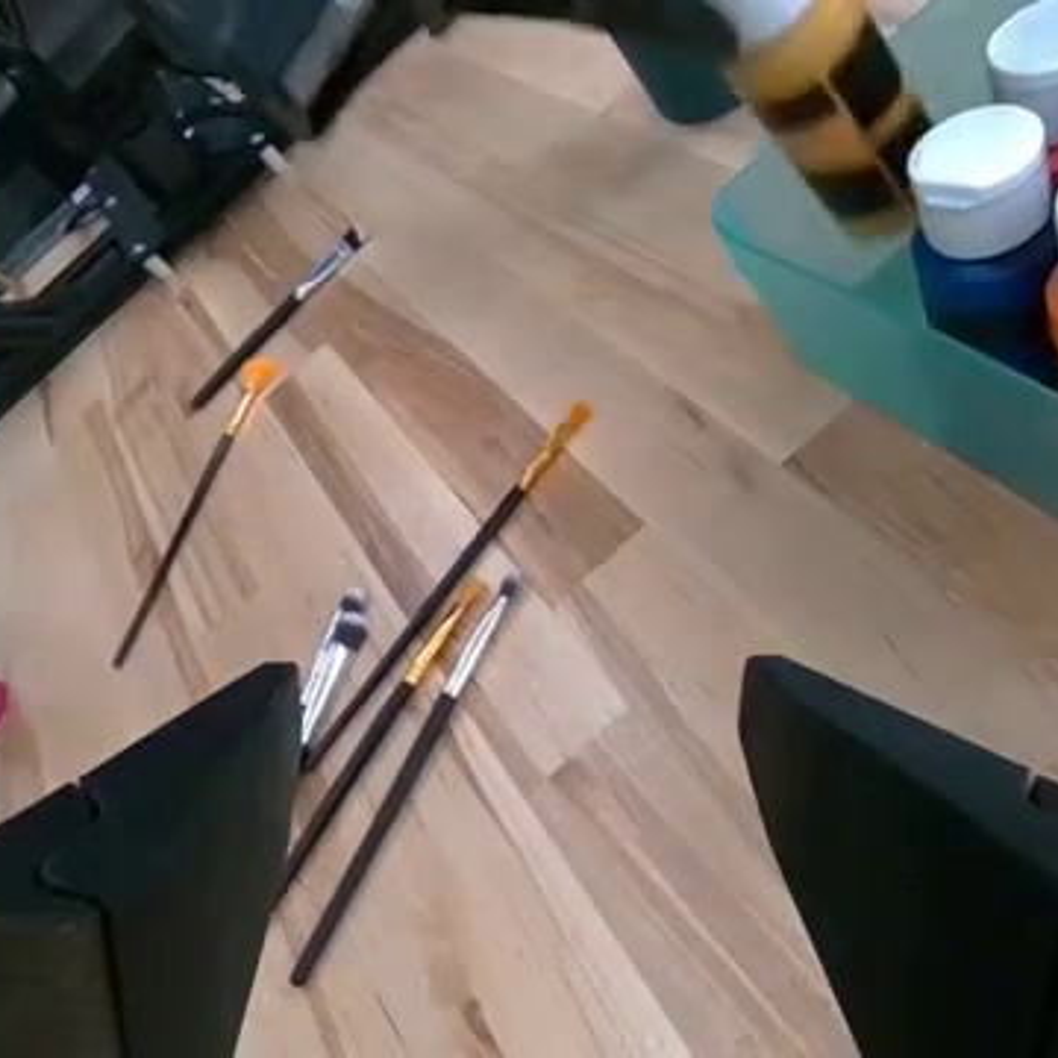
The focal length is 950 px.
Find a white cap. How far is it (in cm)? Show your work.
Position in the image: (980, 163)
Endpoints: (970, 111), (991, 256)
Size in pixels = √((991 − 970)² + (256 − 111)²) = 147 px
Actual size ≈ 3.2 cm
Depth = focal length × actual size / size in pixels = 950 × 3.2 / 147 = 20.7 cm
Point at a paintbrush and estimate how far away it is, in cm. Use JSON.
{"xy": [263, 371], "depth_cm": 51.1}
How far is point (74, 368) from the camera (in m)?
0.65
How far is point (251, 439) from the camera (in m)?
0.48
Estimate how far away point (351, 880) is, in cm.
31.0
